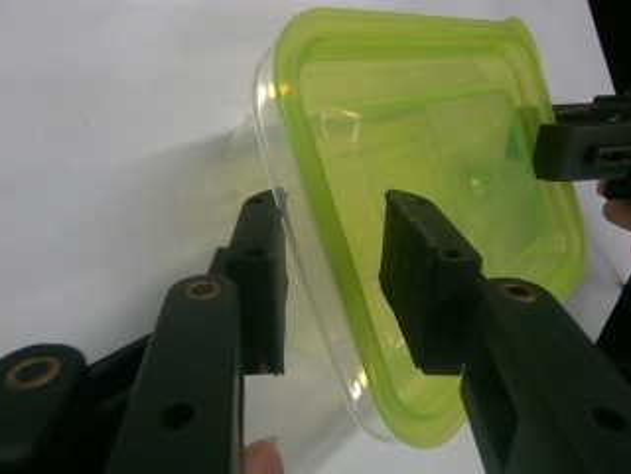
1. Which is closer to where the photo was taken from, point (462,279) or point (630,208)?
Point (462,279)
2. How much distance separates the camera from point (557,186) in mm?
199 millimetres
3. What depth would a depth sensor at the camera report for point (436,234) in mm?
86 millimetres
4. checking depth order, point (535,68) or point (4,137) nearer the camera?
Point (4,137)
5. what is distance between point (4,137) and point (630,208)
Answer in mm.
260 millimetres
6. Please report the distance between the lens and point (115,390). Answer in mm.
66 millimetres
